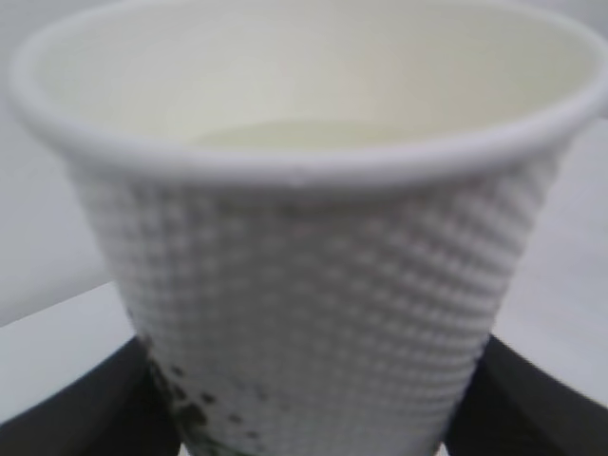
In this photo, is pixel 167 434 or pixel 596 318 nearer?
pixel 167 434

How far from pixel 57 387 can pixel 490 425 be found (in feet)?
0.89

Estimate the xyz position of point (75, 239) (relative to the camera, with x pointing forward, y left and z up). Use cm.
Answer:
(34.0, 16.5, -2.0)

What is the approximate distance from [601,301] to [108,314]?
1.107 ft

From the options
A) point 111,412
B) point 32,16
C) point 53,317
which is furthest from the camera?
point 53,317

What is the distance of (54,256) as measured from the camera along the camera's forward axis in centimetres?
33.6

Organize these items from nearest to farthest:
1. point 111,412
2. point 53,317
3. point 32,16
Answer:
point 111,412 → point 32,16 → point 53,317

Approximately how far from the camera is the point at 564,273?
349mm

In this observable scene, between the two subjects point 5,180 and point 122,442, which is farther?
point 5,180

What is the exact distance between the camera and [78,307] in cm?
33.0

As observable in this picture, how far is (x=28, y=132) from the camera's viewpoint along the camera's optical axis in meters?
0.29

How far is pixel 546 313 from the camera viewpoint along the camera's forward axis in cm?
31.6

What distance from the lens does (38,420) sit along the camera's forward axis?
0.07 m

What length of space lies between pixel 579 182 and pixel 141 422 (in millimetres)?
487

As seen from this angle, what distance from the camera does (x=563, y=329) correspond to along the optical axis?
30.2 centimetres

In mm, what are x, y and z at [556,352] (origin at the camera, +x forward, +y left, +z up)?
(286, -153, -85)

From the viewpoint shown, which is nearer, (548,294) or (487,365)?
(487,365)

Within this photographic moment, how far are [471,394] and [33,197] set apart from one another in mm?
306

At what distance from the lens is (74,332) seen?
0.31 m

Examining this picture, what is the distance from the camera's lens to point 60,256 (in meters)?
0.34

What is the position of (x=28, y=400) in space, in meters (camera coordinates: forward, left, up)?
(0.266, 0.156, -0.106)

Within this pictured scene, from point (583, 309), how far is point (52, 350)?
0.35m

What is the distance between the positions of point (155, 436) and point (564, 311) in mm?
308
